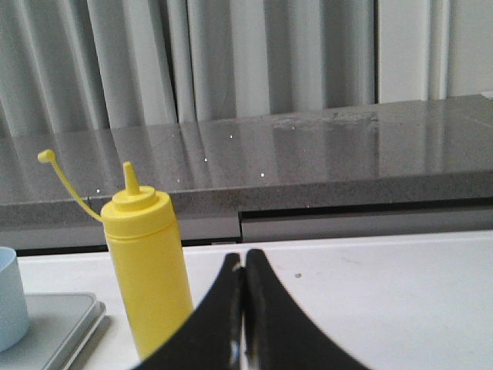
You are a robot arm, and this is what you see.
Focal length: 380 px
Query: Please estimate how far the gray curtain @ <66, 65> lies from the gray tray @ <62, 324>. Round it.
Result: 100 cm.
